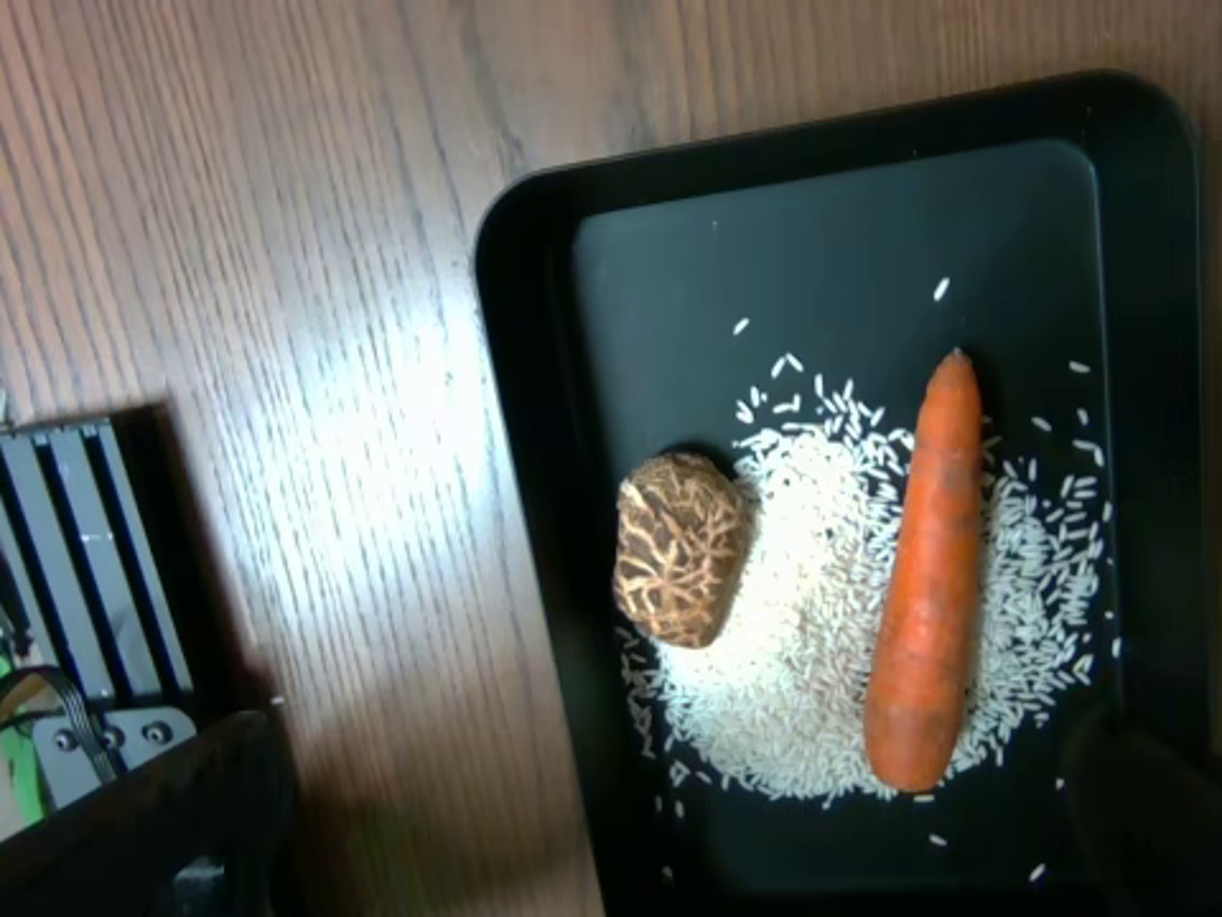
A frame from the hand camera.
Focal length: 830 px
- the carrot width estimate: 25mm
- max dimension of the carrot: 133mm
